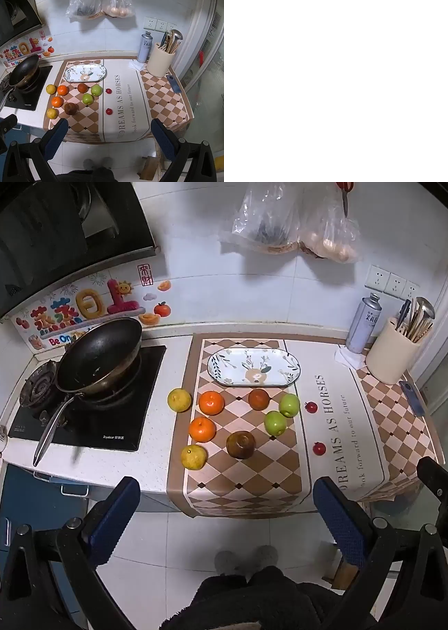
**Need depth of the checkered mat near column 84, row 126 from the camera. (in m) Return JSON.**
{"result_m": 0.445}

**What is the distance between the camera and the blue phone near column 173, row 84 in m? Return JSON.**
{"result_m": 0.601}

**hey which is further back, pixel column 146, row 156 or pixel column 94, row 35
Return JSON.**
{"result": "pixel column 146, row 156"}

**Pixel column 122, row 131 and the oval floral plate near column 71, row 76: which one is nearer to the camera? Return JSON.**
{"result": "pixel column 122, row 131"}

**Next: pixel column 131, row 87 or pixel column 125, row 15, which is closer to the camera? Return JSON.**
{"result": "pixel column 125, row 15"}

**Quick one: depth of pixel column 31, row 83 in m? Return JSON.**
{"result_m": 0.513}

**What is the Euclidean distance between the oval floral plate near column 71, row 76 and the checkered mat near column 84, row 126 in m? Return JSON.**
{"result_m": 0.348}

**From this vantage point, how far off is pixel column 186, row 70 in m? Return JSON.**
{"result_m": 0.676}

